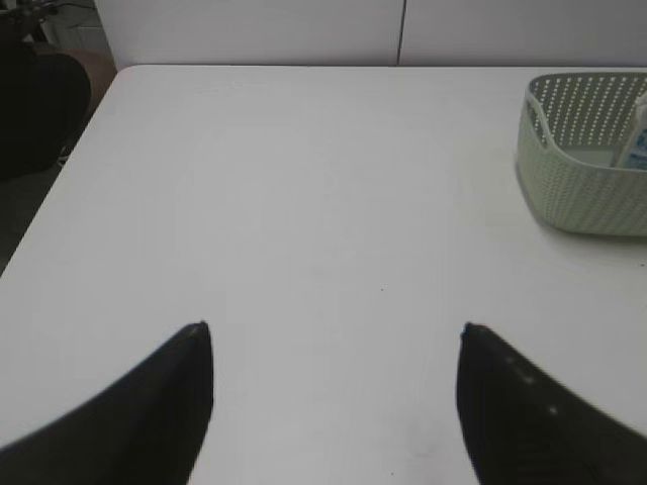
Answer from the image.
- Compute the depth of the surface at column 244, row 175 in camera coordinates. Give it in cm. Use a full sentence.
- The picture puts the surface at column 244, row 175 at a depth of 54.3 cm.
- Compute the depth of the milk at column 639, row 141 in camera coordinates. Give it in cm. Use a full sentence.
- The picture puts the milk at column 639, row 141 at a depth of 44.1 cm.
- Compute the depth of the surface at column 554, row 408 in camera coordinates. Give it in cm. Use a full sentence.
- The picture puts the surface at column 554, row 408 at a depth of 8.1 cm.
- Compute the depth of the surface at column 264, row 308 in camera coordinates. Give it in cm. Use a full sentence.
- The picture puts the surface at column 264, row 308 at a depth of 42.2 cm.
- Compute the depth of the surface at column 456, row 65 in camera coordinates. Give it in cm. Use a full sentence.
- The picture puts the surface at column 456, row 65 at a depth of 72.0 cm.
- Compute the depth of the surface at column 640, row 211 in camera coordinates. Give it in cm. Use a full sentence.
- The picture puts the surface at column 640, row 211 at a depth of 45.0 cm.
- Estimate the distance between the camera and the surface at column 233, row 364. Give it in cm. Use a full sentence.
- Along the camera's viewing axis, the surface at column 233, row 364 is 38.8 cm out.
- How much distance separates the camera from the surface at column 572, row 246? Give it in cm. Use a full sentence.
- From the look of it, the surface at column 572, row 246 is 46.8 cm from the camera.
